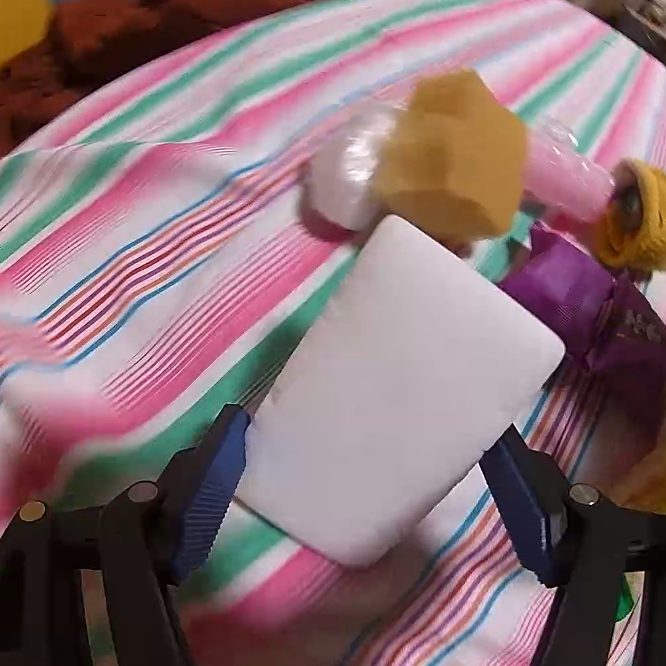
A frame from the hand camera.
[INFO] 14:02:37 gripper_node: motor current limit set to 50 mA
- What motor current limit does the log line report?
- The log reports a motor current limit of 50 mA.
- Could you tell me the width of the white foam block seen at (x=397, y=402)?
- Close to 5.8 cm.
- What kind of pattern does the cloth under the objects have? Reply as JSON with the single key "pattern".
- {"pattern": "striped"}
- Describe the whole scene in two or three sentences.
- A gripper with dark jaws is positioned around a pale block on a colourful cloth. Behind the block are a tan faceted object, a shiny clear-looking item, a pink translucent item, a purple crinkled wrapper and something yellow and fuzzy.
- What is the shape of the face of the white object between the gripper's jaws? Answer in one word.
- Rectangular
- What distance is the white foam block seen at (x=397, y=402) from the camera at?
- 10.6 cm, roughly.
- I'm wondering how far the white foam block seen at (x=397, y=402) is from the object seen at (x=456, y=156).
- I get 10.5 cm.
